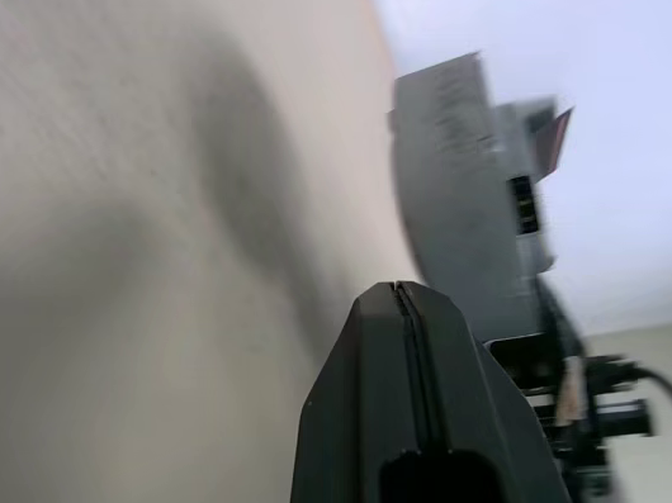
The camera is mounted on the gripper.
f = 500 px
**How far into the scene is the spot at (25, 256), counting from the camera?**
10.7 centimeters

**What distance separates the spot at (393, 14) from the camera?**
65.6 centimeters

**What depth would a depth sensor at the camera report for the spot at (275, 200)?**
23.7 centimeters

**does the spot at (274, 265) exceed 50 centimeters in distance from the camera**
no

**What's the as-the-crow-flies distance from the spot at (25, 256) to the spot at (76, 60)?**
5.9 centimeters

